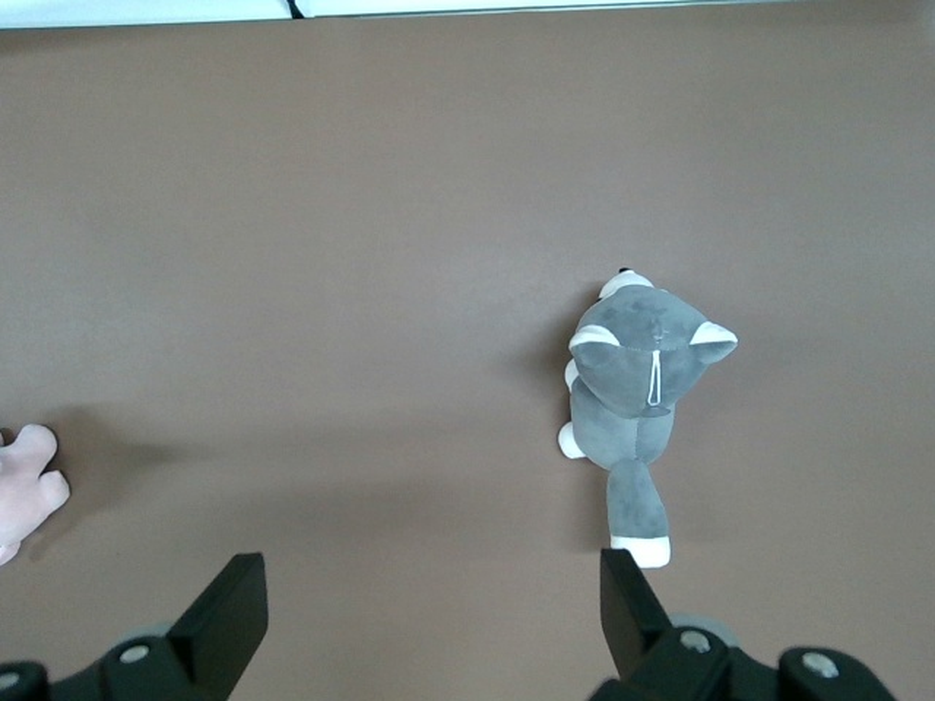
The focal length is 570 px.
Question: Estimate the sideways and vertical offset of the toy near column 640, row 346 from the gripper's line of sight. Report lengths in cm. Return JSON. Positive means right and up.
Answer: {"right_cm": 15.3, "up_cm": 2.9}

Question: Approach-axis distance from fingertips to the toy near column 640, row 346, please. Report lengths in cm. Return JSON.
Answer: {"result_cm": 30.6}

